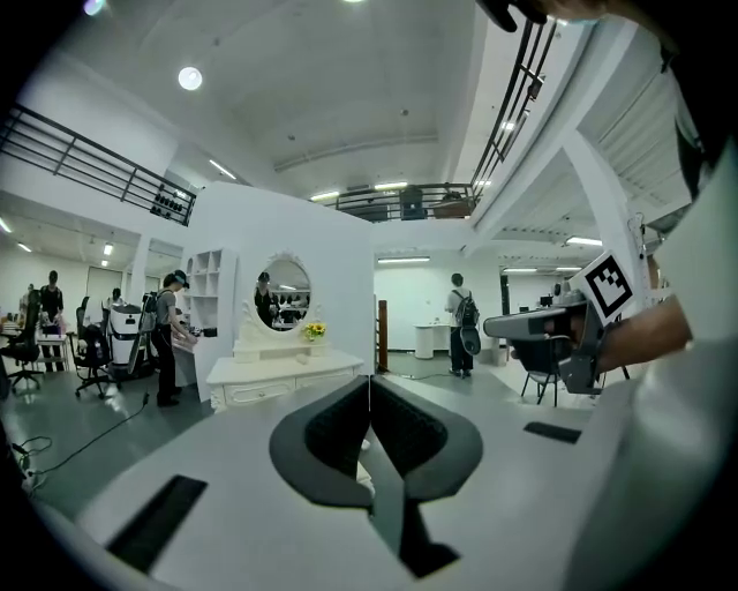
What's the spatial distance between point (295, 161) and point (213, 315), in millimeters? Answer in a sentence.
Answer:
The 3D distance between point (295, 161) and point (213, 315) comes to 5464 mm.
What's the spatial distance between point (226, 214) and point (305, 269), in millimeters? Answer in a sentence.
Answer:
The 3D distance between point (226, 214) and point (305, 269) comes to 2143 mm.
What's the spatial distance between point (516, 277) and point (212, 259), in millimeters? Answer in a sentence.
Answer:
The 3D distance between point (516, 277) and point (212, 259) comes to 6971 mm.
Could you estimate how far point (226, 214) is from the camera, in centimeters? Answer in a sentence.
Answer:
In this image, the depth of point (226, 214) is roughly 217 cm.
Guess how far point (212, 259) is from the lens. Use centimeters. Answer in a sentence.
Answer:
Point (212, 259) is at a depth of 193 cm.
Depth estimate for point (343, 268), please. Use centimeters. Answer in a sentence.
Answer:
Measured from the camera, point (343, 268) is 169 cm away.
